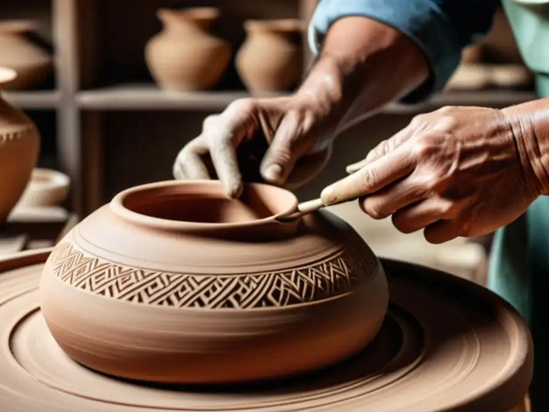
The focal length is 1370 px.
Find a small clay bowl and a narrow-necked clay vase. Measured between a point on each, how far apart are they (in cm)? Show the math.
Small clay bowl: pixel (45, 188), depth: about 187.9 cm
Narrow-necked clay vase: pixel (210, 286), depth: about 113.1 cm
Difference in the image plane: about 25.2 cm
Depth difference = 187.9 - 113.1 = 74.8 cm
Distance = sqrt(difference in the image plane^2 + depth difference^2) = sqrt(25.2^2 + 74.8^2) = 78.9 cm
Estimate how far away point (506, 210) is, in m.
1.237
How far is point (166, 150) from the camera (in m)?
2.378
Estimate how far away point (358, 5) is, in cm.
143.4
